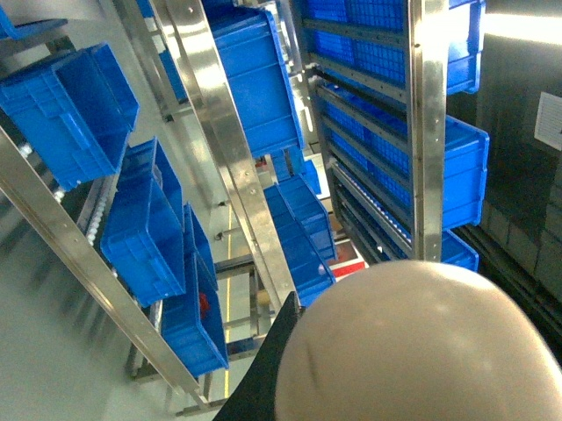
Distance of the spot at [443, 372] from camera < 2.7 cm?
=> Nope
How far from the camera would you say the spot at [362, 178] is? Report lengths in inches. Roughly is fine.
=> 61
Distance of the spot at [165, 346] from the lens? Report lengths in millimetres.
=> 1329
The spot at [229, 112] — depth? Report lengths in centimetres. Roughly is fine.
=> 84
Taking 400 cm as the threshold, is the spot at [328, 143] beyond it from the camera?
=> Nope
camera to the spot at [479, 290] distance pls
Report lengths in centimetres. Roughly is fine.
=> 7
